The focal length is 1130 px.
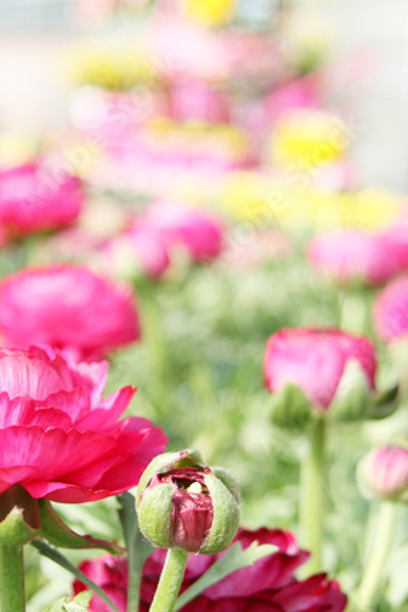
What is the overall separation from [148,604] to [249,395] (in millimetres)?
1035

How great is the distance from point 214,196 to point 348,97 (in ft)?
12.1

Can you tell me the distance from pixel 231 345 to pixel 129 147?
8.37 ft

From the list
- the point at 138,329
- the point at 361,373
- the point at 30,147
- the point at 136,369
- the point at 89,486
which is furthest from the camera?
the point at 30,147

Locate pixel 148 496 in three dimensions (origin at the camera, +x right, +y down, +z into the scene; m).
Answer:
(-0.02, 0.06, 0.37)

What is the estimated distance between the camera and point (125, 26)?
8239 millimetres

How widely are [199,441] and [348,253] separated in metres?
0.38

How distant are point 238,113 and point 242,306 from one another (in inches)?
150

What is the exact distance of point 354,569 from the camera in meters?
0.78

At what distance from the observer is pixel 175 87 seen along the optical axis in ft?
17.4

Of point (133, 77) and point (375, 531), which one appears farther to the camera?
point (133, 77)

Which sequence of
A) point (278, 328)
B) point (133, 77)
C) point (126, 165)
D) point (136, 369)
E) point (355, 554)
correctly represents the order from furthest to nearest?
point (133, 77)
point (126, 165)
point (278, 328)
point (136, 369)
point (355, 554)

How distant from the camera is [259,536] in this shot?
49 centimetres

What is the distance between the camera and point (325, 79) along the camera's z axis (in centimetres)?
665

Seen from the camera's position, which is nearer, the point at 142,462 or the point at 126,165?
the point at 142,462

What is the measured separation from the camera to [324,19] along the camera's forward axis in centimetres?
772

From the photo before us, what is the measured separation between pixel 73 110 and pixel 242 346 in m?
6.76

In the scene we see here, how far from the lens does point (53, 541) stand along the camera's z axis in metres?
0.42

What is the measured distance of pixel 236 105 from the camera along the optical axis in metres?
5.80

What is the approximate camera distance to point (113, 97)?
20.2 feet

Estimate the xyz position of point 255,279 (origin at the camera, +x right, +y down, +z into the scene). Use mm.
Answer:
(109, -54, 2411)

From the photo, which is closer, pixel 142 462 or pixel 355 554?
pixel 142 462

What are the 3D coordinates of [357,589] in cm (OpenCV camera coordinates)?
(10, 18, 69)
